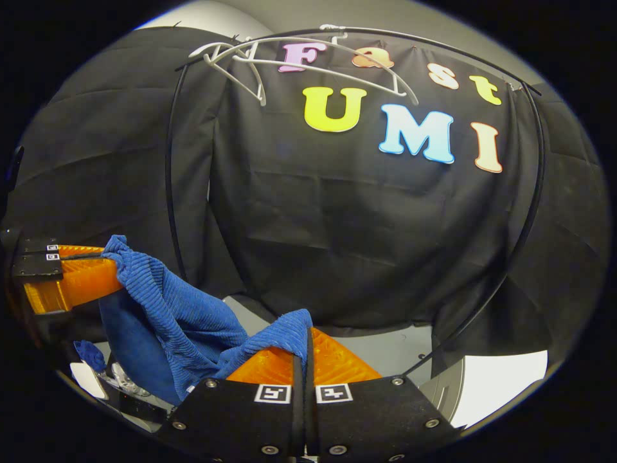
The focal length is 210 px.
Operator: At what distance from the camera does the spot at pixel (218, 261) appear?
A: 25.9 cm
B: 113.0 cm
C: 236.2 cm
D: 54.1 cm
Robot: B
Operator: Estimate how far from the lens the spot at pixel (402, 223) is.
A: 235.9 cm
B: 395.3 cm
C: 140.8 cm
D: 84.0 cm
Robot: D
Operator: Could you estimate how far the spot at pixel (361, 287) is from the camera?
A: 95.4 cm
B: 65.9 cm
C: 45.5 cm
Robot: A
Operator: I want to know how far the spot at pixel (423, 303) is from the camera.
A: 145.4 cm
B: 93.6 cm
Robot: B
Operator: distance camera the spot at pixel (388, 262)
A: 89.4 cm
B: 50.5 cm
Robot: A
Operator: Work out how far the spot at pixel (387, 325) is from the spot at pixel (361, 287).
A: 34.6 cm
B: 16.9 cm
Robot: A
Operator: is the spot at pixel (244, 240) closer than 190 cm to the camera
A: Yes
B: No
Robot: A
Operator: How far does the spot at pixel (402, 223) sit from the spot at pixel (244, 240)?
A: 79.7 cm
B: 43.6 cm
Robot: A
